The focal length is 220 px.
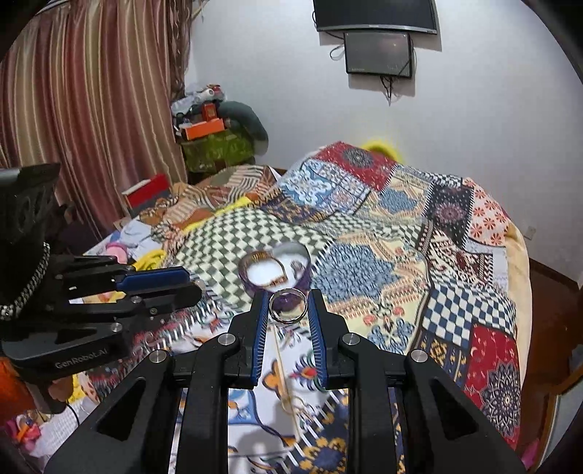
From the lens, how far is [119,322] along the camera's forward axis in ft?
0.303

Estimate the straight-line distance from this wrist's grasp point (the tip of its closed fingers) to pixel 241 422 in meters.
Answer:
0.123

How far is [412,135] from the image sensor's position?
108.4cm

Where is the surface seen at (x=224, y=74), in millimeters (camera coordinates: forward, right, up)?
(1508, -513, 1440)

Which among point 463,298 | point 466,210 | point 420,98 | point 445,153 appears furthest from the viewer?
point 445,153

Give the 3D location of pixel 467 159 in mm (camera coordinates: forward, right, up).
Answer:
(935, 1084, 480)

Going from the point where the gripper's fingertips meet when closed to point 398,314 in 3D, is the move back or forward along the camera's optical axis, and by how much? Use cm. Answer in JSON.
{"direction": "forward", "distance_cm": 9.9}

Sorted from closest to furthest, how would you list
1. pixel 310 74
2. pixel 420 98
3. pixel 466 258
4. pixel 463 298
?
pixel 463 298 → pixel 466 258 → pixel 420 98 → pixel 310 74

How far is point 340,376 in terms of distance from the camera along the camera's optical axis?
0.211ft

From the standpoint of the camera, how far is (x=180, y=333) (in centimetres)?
24.6

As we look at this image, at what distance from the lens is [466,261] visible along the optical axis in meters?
0.362

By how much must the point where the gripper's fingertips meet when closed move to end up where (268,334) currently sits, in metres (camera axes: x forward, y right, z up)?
(0.097, -0.018, -0.063)

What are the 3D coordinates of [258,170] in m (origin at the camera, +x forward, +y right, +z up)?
(1.110, -0.132, 0.364)

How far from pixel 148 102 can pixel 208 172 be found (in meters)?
0.852

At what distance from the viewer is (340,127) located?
1.328 m

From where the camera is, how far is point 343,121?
50.98 inches

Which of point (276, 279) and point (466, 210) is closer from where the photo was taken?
point (276, 279)

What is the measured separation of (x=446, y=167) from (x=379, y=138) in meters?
0.464

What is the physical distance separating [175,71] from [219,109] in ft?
2.723

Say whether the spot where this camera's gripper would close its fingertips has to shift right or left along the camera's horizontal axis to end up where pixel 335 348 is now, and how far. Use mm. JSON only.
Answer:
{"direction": "right", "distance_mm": 18}

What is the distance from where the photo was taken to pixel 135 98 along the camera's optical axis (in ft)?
4.079

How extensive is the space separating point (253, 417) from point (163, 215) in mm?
912

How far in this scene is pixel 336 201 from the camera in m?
0.564

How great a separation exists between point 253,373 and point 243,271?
248mm

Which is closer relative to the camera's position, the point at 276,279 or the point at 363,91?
the point at 276,279

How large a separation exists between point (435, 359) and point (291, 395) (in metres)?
0.173

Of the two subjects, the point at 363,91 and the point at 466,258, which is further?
the point at 363,91
